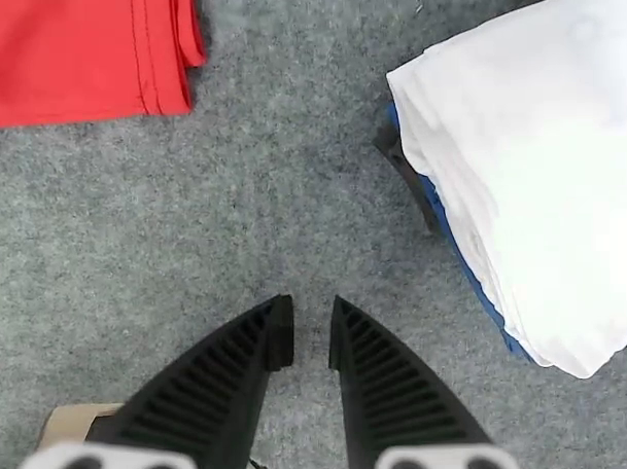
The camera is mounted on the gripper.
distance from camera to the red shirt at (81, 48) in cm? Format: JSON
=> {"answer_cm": 20.7}
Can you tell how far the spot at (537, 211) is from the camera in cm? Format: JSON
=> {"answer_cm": 17.7}
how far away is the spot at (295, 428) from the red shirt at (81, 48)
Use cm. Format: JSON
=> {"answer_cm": 22.1}
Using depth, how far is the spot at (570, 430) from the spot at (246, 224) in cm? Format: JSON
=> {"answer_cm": 23.2}
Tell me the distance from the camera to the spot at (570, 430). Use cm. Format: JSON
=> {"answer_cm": 28.1}
